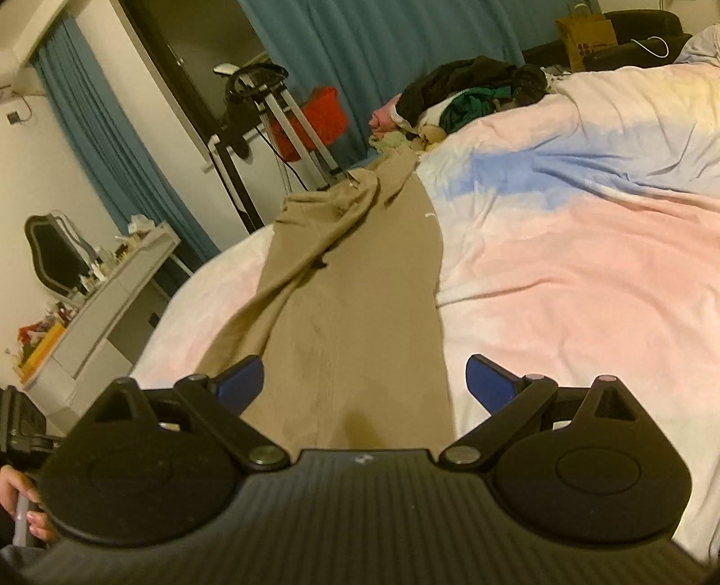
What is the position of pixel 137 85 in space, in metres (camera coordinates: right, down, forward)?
(-1.353, -1.166, 1.370)

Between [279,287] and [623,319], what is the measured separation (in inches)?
14.75

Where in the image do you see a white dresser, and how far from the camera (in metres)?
(112, 288), 1.184 metres

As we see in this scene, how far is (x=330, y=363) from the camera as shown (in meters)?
0.289

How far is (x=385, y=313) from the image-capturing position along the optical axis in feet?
1.001

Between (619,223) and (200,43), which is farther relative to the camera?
(200,43)

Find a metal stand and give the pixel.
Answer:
[279, 117]

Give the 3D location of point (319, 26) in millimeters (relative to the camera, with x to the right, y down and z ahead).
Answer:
(-214, -1185, 1207)

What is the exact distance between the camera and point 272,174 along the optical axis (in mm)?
1705

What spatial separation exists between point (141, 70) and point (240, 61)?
25.34 inches

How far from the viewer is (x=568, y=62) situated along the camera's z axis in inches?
44.89

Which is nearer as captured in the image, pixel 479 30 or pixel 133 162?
pixel 479 30

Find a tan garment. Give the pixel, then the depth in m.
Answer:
(355, 288), 0.354 m

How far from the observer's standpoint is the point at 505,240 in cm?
31.5

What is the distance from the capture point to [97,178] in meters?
1.528

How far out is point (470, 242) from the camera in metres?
0.341

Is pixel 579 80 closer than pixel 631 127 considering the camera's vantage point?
No

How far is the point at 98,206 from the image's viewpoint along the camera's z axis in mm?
1605

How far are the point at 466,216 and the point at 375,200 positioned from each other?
6.37 inches

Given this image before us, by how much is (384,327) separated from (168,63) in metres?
2.098
